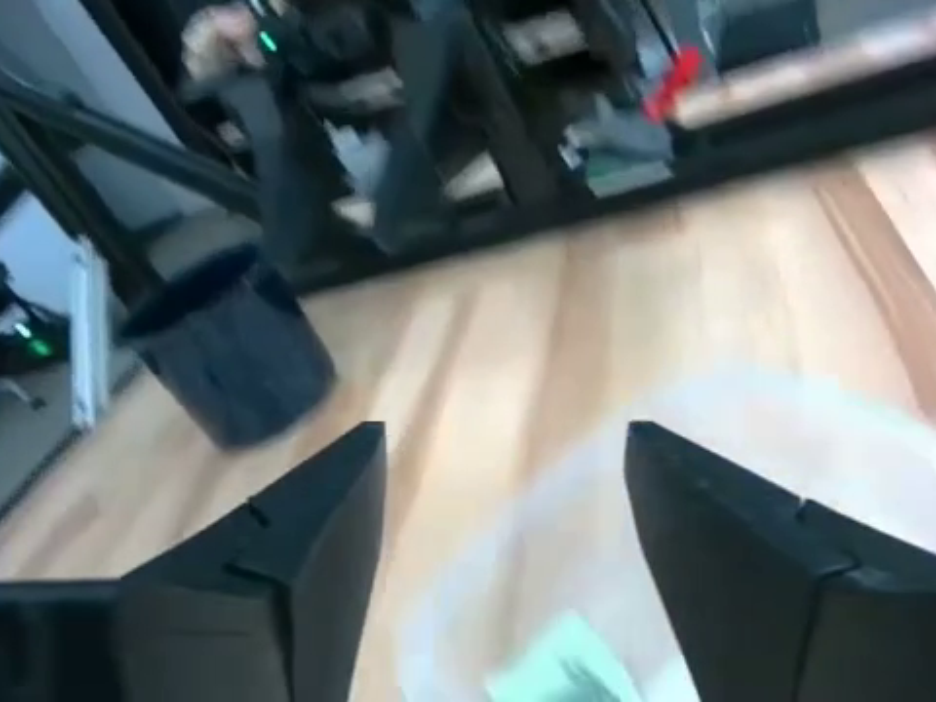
1. How wide is the black cup, for grasping purposes? No need to be exact. Reply in plain English.
A gripper closing on the black cup needs an opening of about 83 mm.
